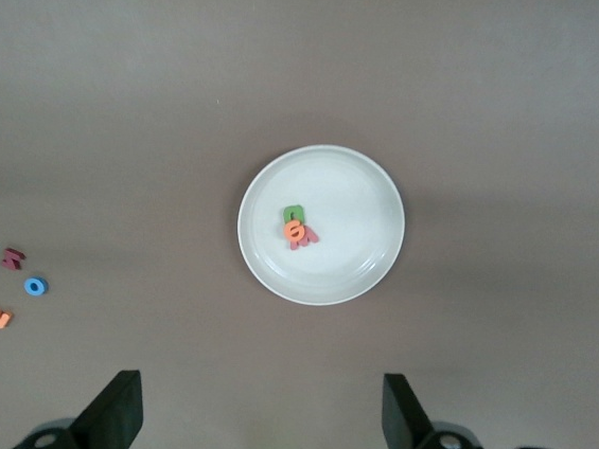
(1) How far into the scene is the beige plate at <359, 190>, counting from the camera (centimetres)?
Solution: 49.5 cm
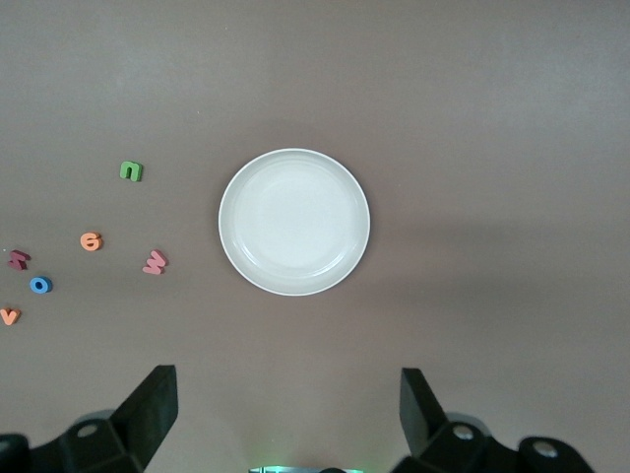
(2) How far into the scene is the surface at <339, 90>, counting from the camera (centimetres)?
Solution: 47.9 cm
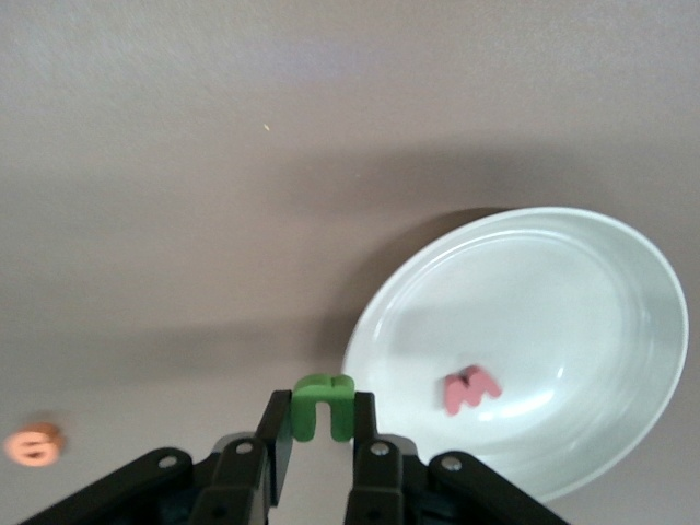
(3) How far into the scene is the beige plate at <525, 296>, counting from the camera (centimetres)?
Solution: 24.2 cm
